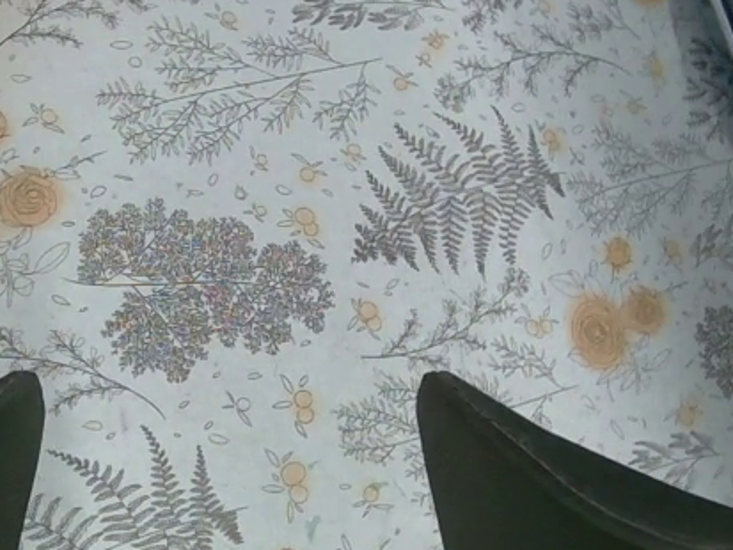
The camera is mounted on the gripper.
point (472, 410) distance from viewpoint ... 5 inches.
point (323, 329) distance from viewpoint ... 15 inches.
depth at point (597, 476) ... 4 inches.
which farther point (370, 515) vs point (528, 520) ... Point (370, 515).
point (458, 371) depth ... 17 inches.
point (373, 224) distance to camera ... 17 inches.
